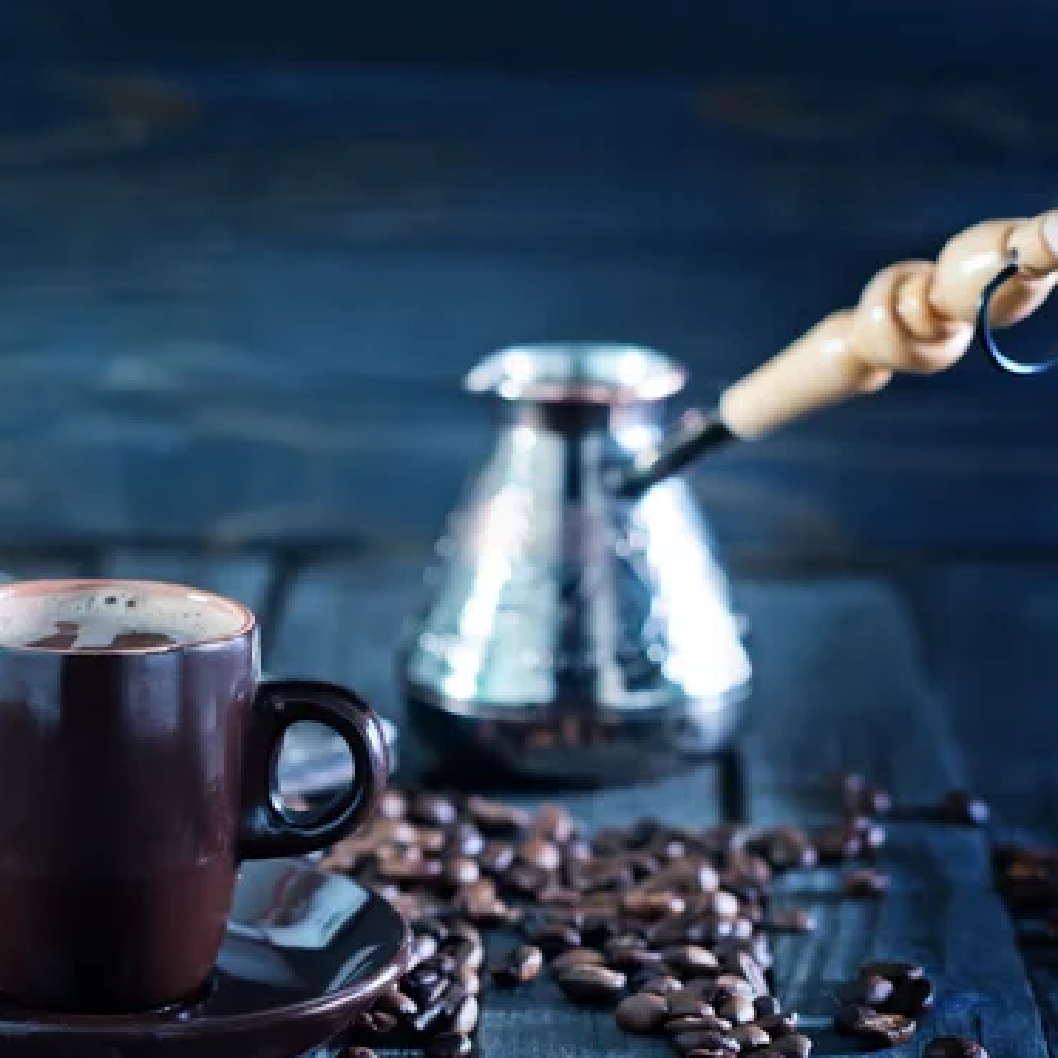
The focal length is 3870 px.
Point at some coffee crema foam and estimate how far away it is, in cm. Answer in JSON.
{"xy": [97, 616], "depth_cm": 77.0}
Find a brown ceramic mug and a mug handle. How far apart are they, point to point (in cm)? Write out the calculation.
Brown ceramic mug: pixel (117, 784), depth ~ 73.5 cm
Mug handle: pixel (265, 767), depth ~ 76.0 cm
Offset in the image plane ~ 2.8 cm
Depth offset = 76.0 - 73.5 = 2.5 cm
Total distance = sqrt(offset in the image plane**2 + depth offset**2) = sqrt(2.8**2 + 2.5**2) = 3.8 cm
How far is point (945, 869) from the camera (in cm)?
90.2
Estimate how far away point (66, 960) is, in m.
0.75
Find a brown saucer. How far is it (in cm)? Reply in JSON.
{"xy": [100, 1056], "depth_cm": 71.8}
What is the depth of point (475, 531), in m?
0.97
